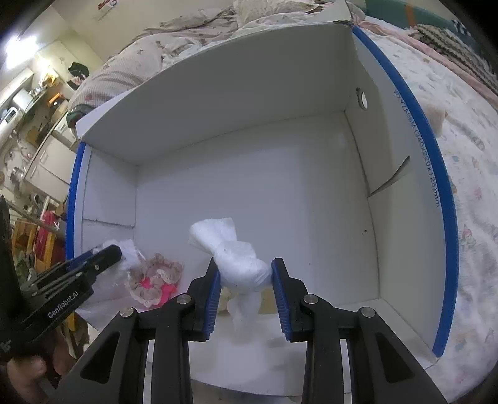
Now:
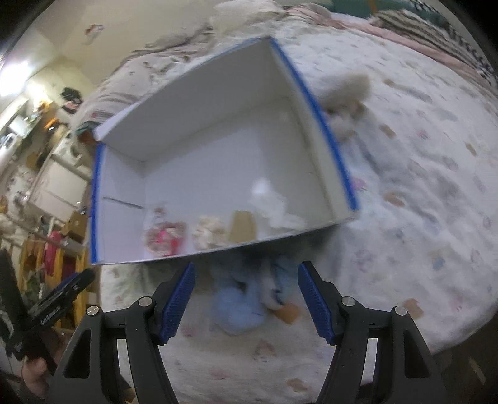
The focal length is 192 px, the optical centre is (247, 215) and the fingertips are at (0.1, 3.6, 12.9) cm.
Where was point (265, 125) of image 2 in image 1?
[311, 146]
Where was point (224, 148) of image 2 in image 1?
[249, 167]
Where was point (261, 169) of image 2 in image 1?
[299, 209]
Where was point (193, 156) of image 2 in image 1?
[203, 170]
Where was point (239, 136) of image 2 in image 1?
[272, 155]
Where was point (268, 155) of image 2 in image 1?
[313, 192]
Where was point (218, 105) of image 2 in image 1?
[249, 105]
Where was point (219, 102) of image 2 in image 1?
[252, 102]
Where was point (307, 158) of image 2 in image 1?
[366, 208]
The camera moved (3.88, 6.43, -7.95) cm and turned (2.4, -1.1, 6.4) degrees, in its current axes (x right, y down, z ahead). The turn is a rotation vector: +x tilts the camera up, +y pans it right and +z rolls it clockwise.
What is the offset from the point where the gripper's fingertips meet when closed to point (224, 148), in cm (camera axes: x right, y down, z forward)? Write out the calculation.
Same point in image 1: (249, 167)
Lens distortion: too large to triangulate
Estimated depth ~ 29.5 cm
Right of the camera ~ -3.8 cm
Down from the camera ~ -10.9 cm
From the fingertips = (right, down, depth) - fingertips = (-3.8, -10.9, 29.5) - (0.1, 3.6, 12.9) = (-3.9, -14.5, 16.6) cm
Between the fingers? no
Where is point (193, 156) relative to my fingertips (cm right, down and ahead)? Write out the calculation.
Same point in image 1: (203, 170)
Lens distortion: too large to triangulate
Estimated depth ~ 31.7 cm
Right of the camera ~ -9.6 cm
Down from the camera ~ -10.4 cm
From the fingertips = (right, down, depth) - fingertips = (-9.6, -10.4, 31.7) - (0.1, 3.6, 12.9) = (-9.7, -14.0, 18.8) cm
Between the fingers? no
